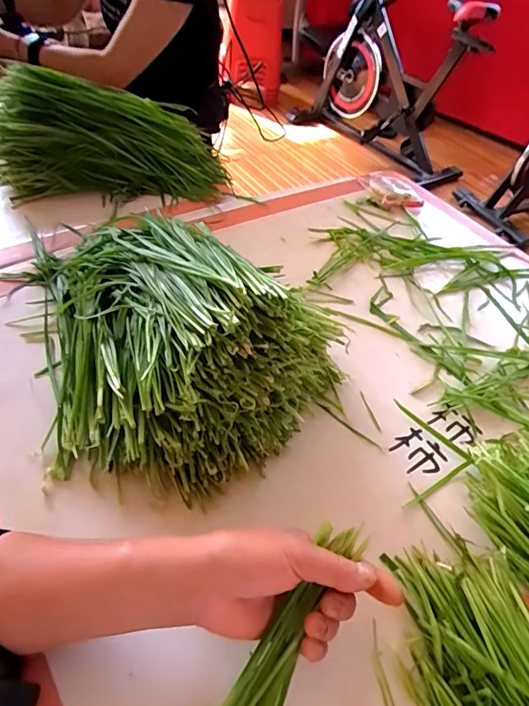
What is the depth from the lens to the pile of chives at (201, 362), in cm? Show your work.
Edges: (42, 370), (340, 370)
Real size parallel to the image plane: about 28.2 cm
Apparent size = 340 - 42 = 298 px
Focal length: about 450 px
Distance from the camera = focal length * real size / apparent size = 450 * 28.2 / 298 = 42.6 cm
